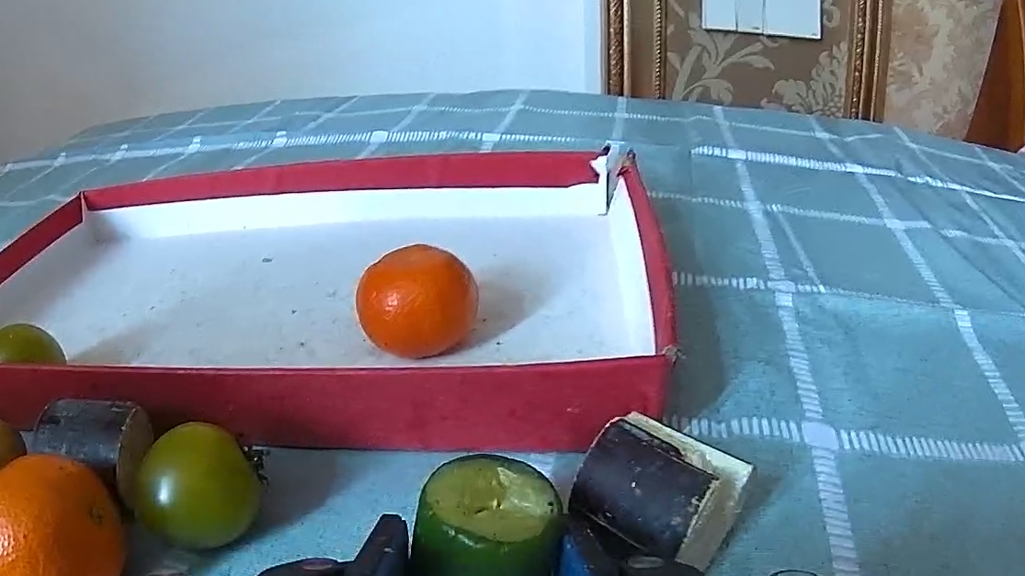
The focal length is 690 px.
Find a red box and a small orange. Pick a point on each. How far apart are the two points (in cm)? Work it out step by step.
Red box: pixel (212, 284), depth ≈ 31.0 cm
Small orange: pixel (417, 297), depth ≈ 23.5 cm
Difference across the image ≈ 10.7 cm
Depth difference = 31.0 − 23.5 = 7.5 cm
Total distance = √(difference across the image² + depth difference²) = √(10.7² + 7.5²) = 13.1 cm
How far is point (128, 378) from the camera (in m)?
0.194
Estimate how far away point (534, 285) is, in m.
0.293
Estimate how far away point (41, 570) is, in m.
0.135
